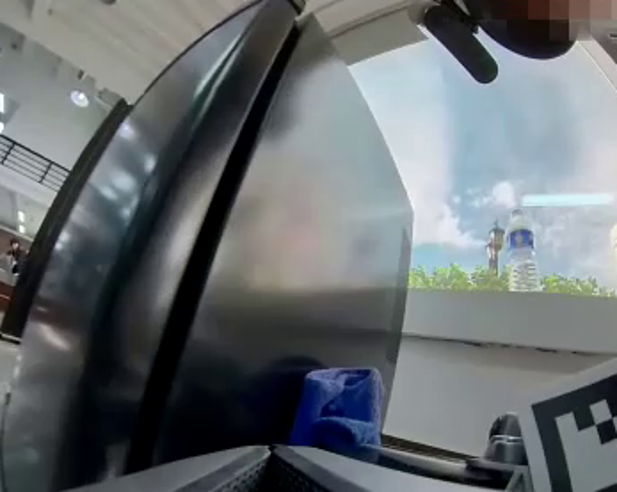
**Question:** How much more distant from the viewpoint is point (52,125) than the cloth near (340,409)?
**Answer:** ~5286 millimetres

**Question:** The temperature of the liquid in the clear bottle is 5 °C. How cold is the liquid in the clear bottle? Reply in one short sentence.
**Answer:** The liquid in the clear bottle is at 5 °C.

**Question:** depth from camera for point (484,354)
**Answer:** ~426 millimetres

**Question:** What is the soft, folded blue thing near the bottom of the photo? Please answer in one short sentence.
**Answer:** It is a blue cloth.

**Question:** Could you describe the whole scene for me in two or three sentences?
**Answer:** A large, shiny metallic surface with a dark vertical gap fills the left and middle of the view, with a folded blue cloth in front of it near the bottom. To the right, a clear bottle stands in front of a bright picture of sky, clouds and greenery, and part of a black-and-white marker shows in the lower right corner. A ceiling with lights and a dark railing can be seen at the far left.

**Question:** Give me the range from the camera to point (354,428).
**Answer:** ~135 millimetres

**Question:** How much further from the camera does point (498,384) appear to be than point (374,453)?
**Answer:** ~265 millimetres

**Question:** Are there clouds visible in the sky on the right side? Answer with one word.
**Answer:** Yes

